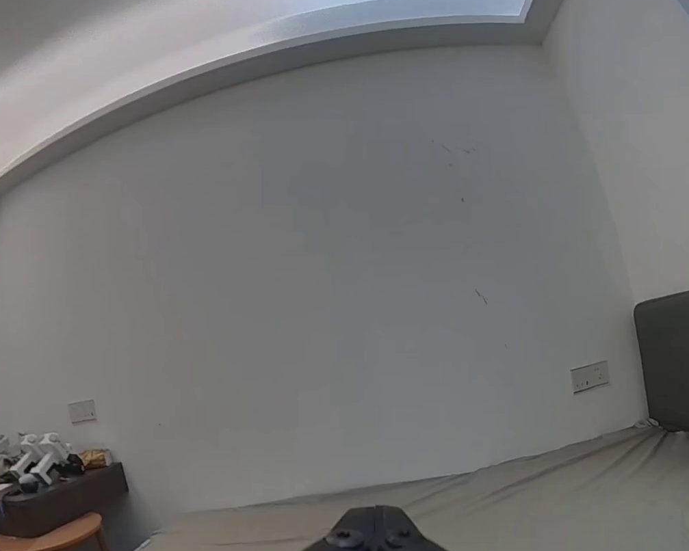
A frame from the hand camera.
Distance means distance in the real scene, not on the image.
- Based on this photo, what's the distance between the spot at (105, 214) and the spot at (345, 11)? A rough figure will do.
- Approximately 149cm
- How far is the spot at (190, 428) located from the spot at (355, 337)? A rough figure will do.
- Approximately 77cm
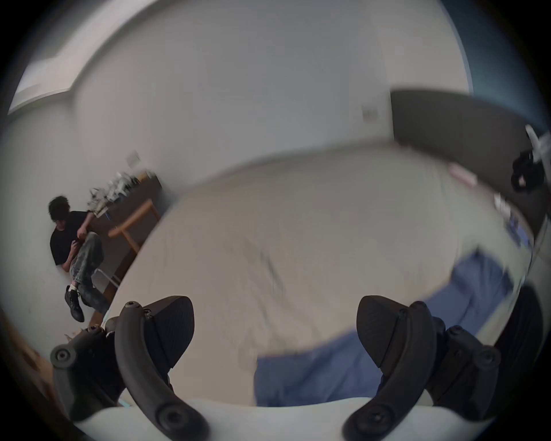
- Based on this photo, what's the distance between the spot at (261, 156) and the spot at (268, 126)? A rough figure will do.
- Approximately 25cm
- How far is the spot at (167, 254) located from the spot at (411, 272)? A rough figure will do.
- Approximately 85cm
